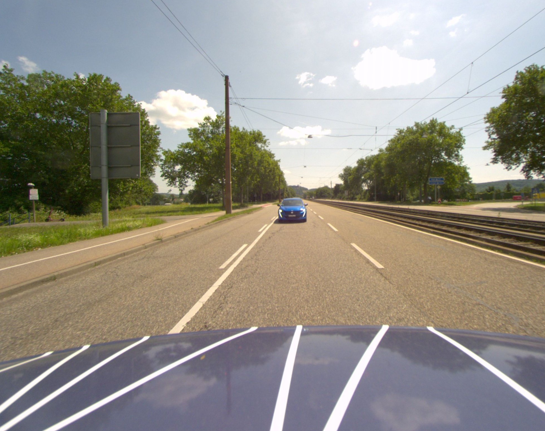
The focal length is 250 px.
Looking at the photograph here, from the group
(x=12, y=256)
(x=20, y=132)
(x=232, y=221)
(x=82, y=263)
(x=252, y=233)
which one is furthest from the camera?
(x=20, y=132)

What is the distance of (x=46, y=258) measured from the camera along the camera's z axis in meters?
8.24

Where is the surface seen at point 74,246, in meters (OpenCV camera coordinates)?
(-6.90, 1.07, 9.97)

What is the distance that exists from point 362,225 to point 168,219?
14868 millimetres

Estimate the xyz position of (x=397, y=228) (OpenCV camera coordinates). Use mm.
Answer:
(6139, 648, 11914)

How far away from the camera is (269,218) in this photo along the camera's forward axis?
66.5ft

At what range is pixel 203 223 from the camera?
53.1ft

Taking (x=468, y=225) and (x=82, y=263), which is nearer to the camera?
(x=82, y=263)

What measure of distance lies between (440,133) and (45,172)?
5701cm

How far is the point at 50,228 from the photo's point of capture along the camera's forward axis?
57.9ft

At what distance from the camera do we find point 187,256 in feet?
25.9

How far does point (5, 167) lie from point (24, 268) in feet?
94.4

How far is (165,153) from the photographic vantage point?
1283 inches

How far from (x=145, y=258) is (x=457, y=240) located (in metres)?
10.8

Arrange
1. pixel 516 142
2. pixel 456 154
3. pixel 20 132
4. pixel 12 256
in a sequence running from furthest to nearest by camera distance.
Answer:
pixel 456 154
pixel 516 142
pixel 20 132
pixel 12 256

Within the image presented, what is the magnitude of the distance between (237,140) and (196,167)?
266 inches

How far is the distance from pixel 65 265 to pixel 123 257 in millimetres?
1187

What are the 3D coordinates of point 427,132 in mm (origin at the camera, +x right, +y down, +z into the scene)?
(29053, -15359, 43571)

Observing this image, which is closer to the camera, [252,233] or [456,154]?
[252,233]

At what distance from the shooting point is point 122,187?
28611mm

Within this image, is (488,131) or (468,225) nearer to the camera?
(468,225)

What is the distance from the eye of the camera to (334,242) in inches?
362

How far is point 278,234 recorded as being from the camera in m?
11.3
